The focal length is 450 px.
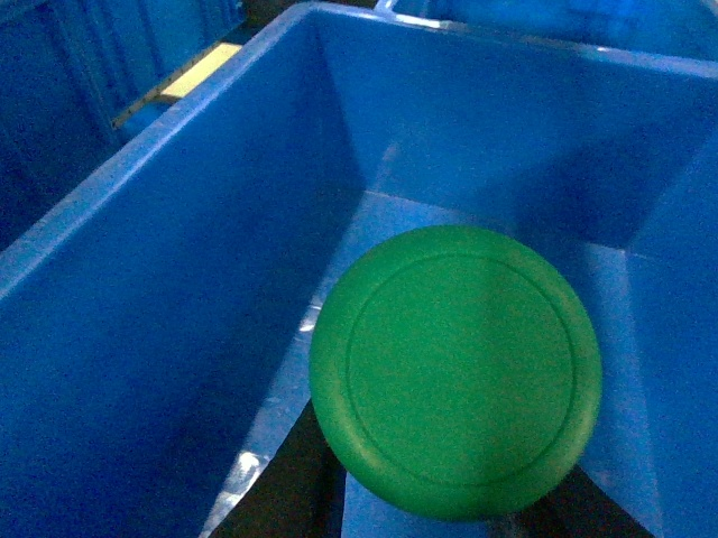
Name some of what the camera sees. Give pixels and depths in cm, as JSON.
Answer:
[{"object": "green button", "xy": [454, 371], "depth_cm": 6.3}]

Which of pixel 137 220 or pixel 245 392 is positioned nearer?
pixel 137 220

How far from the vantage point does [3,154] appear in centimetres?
36.4

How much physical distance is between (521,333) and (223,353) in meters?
0.30

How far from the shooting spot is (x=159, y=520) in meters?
0.26

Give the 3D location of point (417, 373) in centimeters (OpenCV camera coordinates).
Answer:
(0.7, 1.4, 6.3)

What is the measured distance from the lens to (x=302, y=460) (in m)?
0.07

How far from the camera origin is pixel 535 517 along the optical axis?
63 millimetres

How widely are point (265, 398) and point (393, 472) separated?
271 mm

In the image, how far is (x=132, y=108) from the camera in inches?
23.63

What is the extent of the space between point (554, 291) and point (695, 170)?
37.1 centimetres

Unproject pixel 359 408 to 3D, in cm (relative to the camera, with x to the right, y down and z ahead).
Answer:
(-0.1, 1.8, 6.3)

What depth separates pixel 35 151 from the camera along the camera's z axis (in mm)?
392

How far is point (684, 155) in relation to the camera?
13.95 inches

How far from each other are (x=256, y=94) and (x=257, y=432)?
0.22m

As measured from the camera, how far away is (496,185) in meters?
0.42

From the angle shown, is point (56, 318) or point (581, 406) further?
point (56, 318)

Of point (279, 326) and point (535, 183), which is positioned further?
point (535, 183)
